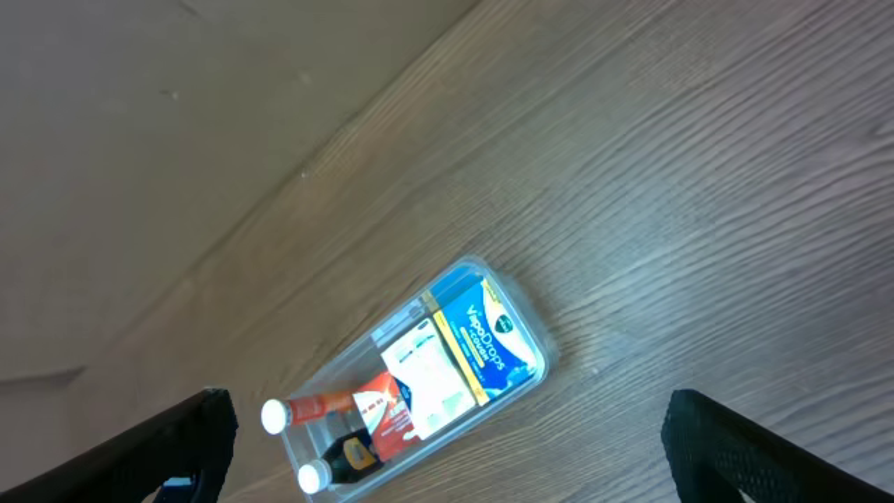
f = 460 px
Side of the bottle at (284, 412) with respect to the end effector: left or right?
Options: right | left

left

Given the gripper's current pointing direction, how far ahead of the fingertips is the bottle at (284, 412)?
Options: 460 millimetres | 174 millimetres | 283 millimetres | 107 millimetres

283 millimetres

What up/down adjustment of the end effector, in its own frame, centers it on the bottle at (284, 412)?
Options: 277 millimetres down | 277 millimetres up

277 millimetres down

